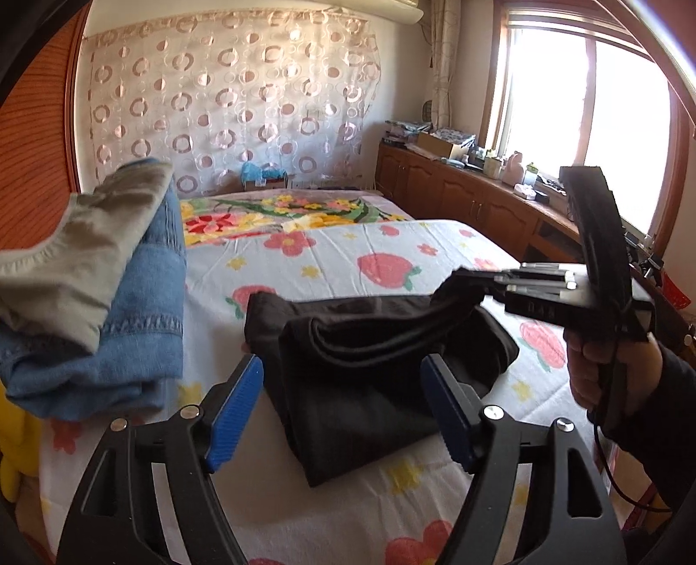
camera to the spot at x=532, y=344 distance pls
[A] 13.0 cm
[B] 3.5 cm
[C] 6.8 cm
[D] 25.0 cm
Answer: [D] 25.0 cm
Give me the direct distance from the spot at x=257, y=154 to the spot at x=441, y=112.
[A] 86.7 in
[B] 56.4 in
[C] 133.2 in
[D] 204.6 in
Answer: [B] 56.4 in
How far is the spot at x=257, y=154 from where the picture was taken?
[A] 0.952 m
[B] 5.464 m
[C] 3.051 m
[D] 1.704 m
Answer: [D] 1.704 m
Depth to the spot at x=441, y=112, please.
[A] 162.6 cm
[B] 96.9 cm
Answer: [A] 162.6 cm
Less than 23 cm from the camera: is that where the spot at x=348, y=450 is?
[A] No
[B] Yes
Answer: [B] Yes
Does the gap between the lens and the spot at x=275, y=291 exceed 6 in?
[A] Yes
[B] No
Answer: [A] Yes
